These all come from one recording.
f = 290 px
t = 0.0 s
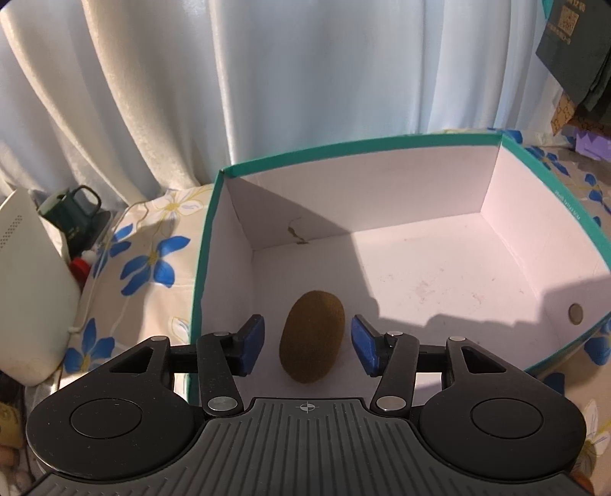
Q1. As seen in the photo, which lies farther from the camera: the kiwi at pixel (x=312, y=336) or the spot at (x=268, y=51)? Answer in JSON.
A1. {"value": "spot at (x=268, y=51)"}

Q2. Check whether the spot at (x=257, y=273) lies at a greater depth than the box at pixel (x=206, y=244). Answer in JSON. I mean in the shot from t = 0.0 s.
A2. {"value": true}

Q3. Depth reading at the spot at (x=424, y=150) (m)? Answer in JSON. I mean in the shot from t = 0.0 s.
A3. {"value_m": 0.236}

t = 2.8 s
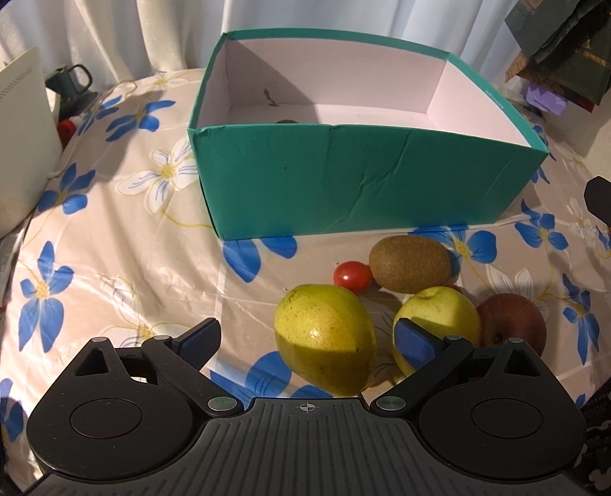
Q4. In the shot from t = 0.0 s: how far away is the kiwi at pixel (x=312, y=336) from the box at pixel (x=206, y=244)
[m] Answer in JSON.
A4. {"value_m": 0.096}

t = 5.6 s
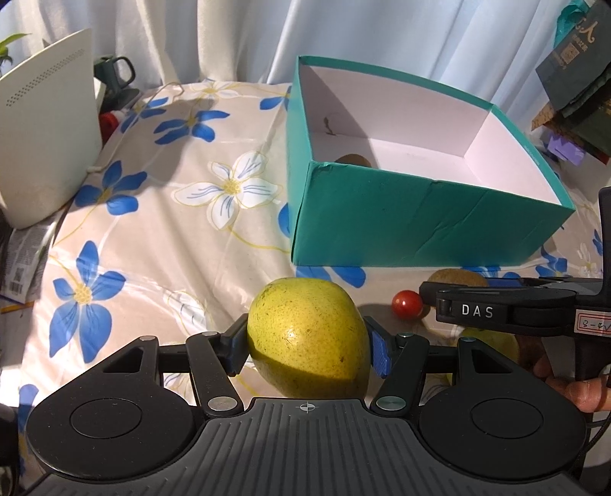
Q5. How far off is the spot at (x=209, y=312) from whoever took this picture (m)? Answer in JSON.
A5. {"value_m": 0.203}

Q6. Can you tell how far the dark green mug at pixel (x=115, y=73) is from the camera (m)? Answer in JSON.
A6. {"value_m": 0.334}

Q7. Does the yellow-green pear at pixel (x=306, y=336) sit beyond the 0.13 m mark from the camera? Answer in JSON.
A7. {"value": false}

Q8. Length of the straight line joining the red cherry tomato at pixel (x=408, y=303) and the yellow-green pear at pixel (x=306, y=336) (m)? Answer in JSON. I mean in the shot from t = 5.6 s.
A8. {"value_m": 0.143}

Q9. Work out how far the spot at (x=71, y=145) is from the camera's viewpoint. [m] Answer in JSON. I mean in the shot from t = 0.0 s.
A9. {"value_m": 0.324}

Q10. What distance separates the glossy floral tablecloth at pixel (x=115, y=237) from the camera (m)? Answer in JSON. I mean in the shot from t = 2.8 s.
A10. {"value_m": 0.217}

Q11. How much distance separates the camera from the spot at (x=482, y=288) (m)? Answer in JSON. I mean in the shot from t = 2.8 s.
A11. {"value_m": 0.222}

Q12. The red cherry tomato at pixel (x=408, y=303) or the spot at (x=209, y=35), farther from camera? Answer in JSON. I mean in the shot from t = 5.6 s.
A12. {"value": "spot at (x=209, y=35)"}

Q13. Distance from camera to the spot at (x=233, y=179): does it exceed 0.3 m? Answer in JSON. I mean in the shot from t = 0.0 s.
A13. {"value": false}

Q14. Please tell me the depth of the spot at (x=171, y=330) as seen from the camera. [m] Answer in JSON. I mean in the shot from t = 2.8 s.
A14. {"value_m": 0.182}

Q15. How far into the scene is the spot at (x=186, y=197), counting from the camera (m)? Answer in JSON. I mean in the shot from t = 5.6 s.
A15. {"value_m": 0.266}

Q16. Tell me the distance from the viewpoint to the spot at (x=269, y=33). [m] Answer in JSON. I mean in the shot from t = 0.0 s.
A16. {"value_m": 0.271}

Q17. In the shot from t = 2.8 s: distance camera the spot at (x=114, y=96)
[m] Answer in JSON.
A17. {"value_m": 0.348}

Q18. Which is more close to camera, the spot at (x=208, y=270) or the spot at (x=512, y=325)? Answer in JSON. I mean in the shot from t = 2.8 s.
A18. {"value": "spot at (x=512, y=325)"}

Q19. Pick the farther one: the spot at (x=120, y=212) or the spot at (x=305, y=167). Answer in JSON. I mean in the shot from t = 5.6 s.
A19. {"value": "spot at (x=120, y=212)"}

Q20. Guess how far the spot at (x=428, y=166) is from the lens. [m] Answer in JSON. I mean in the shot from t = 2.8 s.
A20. {"value_m": 0.176}

